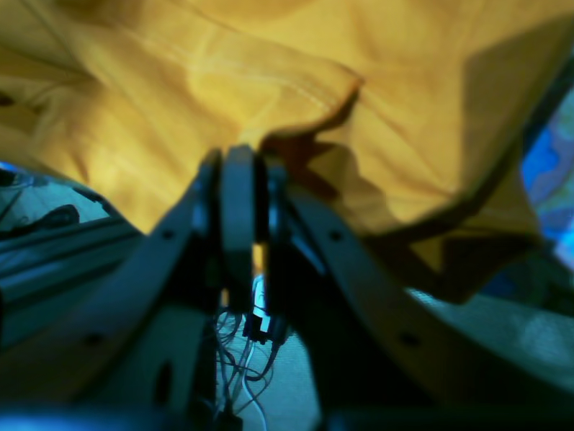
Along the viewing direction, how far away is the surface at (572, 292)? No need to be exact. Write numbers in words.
One hundred thirty-nine millimetres.
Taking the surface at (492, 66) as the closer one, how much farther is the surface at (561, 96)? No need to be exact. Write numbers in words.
Twenty millimetres.
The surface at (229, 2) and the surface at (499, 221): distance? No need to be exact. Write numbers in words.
One hundred twelve millimetres.
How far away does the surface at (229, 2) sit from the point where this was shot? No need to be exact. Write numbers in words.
One hundred thirty-two millimetres.
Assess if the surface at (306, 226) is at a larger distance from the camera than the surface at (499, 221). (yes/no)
No.
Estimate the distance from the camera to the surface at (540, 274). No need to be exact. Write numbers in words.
One hundred forty millimetres.
